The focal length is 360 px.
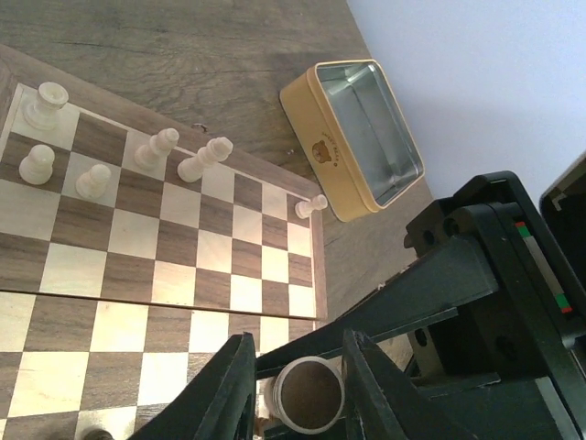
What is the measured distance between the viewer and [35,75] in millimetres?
219

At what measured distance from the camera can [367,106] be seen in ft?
1.817

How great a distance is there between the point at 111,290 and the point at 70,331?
3.1 cm

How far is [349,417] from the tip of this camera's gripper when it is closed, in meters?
0.020

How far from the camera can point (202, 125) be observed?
0.333 metres

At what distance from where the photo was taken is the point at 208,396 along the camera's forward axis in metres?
0.061

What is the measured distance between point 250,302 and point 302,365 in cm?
19.4

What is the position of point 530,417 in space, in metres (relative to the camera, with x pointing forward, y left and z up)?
(0.090, -0.059, -0.049)

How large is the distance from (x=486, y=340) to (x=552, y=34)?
638mm

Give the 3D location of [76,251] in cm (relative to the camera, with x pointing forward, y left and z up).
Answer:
(20.9, 12.9, -1.7)

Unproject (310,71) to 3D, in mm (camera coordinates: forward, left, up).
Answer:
(392, -16, 166)

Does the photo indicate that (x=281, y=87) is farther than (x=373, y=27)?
No

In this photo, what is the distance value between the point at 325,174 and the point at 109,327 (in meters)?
0.287

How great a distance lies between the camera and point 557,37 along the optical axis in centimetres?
54.5

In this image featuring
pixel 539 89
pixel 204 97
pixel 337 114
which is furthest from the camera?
pixel 539 89

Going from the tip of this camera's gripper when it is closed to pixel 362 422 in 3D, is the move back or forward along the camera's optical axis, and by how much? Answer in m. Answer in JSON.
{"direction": "back", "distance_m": 0.020}

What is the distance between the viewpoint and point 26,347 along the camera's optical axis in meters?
0.180

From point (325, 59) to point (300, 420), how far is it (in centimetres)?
52.9

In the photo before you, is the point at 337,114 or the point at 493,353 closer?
the point at 493,353

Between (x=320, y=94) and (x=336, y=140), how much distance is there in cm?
5.2

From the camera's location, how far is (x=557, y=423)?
0.089 meters

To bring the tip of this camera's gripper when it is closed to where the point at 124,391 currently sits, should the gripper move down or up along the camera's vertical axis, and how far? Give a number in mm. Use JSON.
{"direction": "down", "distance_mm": 64}

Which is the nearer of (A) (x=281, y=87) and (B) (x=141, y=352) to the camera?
(B) (x=141, y=352)

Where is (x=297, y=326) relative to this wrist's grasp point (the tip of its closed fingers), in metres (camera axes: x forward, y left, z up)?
(0.219, 0.000, -0.056)

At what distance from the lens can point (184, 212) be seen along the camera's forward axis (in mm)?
267

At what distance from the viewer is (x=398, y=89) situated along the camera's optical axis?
697 mm

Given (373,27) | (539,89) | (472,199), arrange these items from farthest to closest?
(373,27)
(539,89)
(472,199)
